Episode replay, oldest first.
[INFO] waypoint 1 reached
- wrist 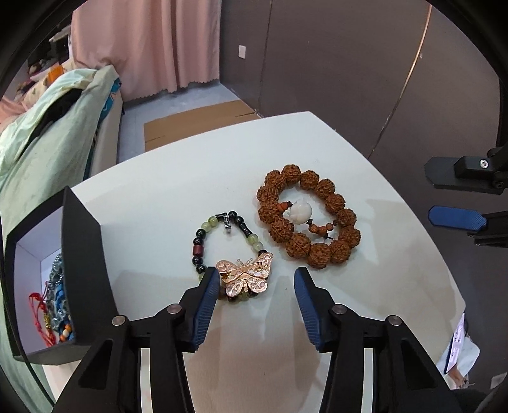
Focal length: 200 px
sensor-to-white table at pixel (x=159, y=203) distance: 16.2 cm
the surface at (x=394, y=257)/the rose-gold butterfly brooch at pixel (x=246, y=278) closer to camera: the rose-gold butterfly brooch at pixel (x=246, y=278)
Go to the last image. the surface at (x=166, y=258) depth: 13.7 cm
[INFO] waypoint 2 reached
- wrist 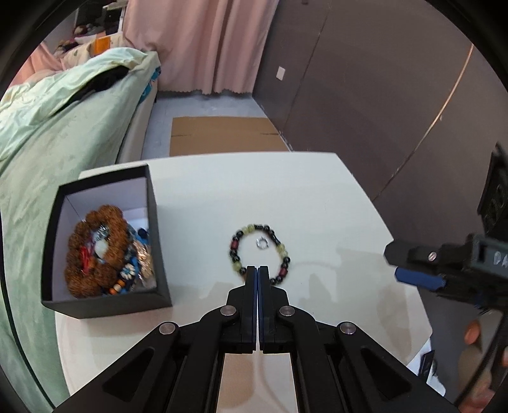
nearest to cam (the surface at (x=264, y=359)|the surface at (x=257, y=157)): the surface at (x=264, y=359)
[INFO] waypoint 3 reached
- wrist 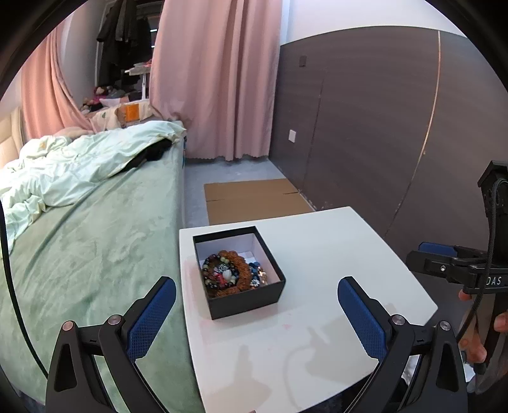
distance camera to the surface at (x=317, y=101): 102.0 cm
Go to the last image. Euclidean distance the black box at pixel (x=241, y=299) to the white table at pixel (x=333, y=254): 21.7 cm
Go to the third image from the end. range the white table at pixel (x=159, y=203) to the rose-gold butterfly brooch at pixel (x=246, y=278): 10.4 cm
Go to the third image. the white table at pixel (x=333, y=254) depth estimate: 36.0 cm
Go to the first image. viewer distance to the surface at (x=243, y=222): 15.5 cm
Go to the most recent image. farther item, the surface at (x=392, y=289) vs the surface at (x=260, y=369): the surface at (x=392, y=289)
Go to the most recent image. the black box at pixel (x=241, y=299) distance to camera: 23.1 cm
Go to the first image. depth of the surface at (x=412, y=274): 13.8 cm
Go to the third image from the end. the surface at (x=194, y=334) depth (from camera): 6.1 cm
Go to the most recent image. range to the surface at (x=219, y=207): 120.0 cm
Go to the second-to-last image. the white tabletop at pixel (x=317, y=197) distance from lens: 25.8 cm
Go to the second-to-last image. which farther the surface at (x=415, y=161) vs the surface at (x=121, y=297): the surface at (x=415, y=161)
